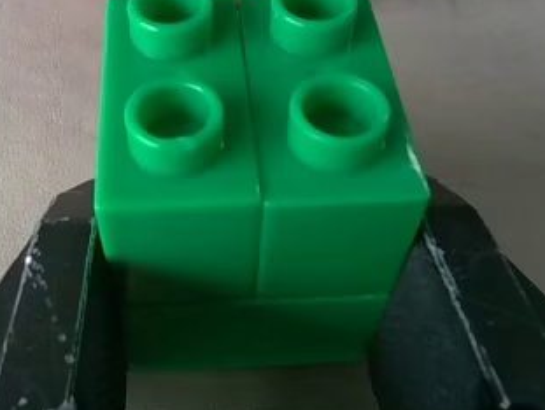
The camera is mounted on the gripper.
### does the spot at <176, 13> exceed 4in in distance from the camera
No

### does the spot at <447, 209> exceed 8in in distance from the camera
No

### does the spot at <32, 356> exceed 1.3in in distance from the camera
Yes

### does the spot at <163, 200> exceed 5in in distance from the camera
No

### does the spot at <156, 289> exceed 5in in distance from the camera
No

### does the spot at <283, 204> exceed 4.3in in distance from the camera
No

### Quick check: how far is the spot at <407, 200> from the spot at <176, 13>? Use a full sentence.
The 3D distance between the spot at <407, 200> and the spot at <176, 13> comes to 1.4in.

